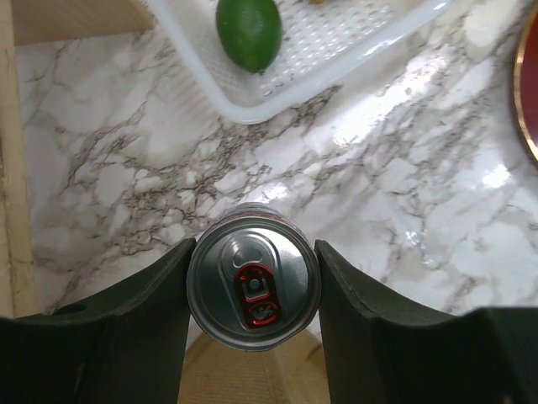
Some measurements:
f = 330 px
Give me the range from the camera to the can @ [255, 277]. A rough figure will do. It's roughly 0.12 meters from the lens.
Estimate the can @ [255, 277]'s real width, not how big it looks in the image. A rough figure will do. My estimate is 0.05 meters.
